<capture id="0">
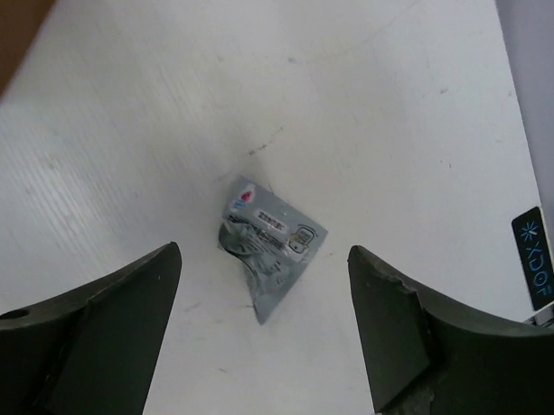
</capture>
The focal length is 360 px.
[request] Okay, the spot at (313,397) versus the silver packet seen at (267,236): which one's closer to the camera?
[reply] The silver packet seen at (267,236)
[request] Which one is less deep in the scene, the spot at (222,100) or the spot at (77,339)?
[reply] The spot at (77,339)
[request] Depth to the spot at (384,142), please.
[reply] 29.0 centimetres
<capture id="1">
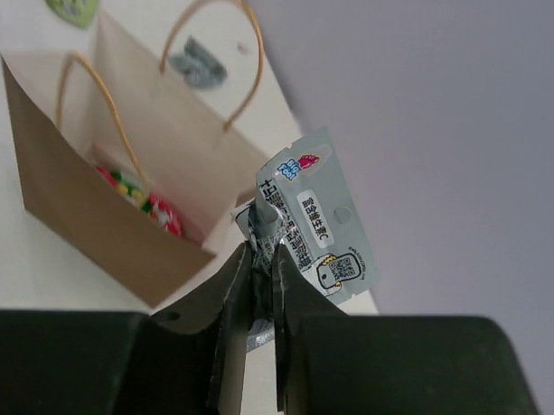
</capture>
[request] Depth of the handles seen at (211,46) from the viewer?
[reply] 71.3 centimetres
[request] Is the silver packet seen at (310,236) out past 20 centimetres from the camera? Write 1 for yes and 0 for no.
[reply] 0
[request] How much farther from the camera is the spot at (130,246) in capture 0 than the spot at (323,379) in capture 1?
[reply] 23.0 centimetres
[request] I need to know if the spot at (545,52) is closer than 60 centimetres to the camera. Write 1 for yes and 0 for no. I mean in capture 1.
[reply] 1
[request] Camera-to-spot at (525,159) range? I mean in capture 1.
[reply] 42.4 centimetres
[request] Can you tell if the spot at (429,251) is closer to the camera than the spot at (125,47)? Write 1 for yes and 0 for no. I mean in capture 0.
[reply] 0
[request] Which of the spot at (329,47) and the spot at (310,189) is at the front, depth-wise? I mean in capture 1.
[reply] The spot at (310,189)
